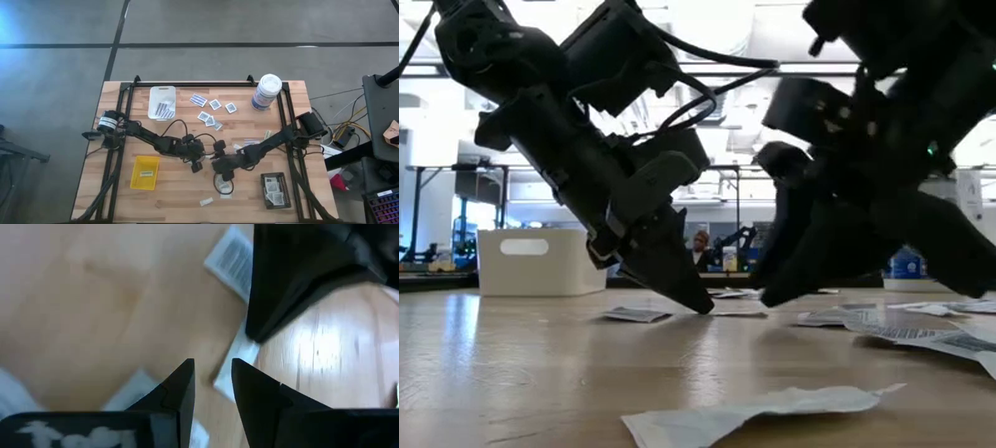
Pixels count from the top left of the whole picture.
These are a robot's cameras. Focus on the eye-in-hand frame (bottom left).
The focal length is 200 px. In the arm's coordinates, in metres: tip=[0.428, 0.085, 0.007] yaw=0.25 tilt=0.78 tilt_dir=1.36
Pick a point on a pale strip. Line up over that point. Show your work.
Pale strip: pixel (226, 377)
Where the gripper would land: (206, 373)
Offset right in the picture ≈ 0.013 m
Offset up in the picture ≈ -0.001 m
Picture right, in the arm's axes = (cos(yaw), sin(yaw)) = (cos(0.25), sin(0.25)) = (0.969, 0.247)
Picture up, in the arm's axes = (-sin(yaw), cos(yaw)) = (-0.247, 0.969)
Move = offset right * picture right + offset up * picture up = 0.013 * (0.969, 0.247) + (-0.001) * (-0.247, 0.969) = (0.013, 0.002) m
Target = tip + move = (0.428, 0.085) + (0.013, 0.002) = (0.441, 0.087) m
Distance to move = sqrt(0.013^2 + 0.002^2) = 0.013 m
Lined up already (within 0.02 m)? 0.013 < 0.02, so yes
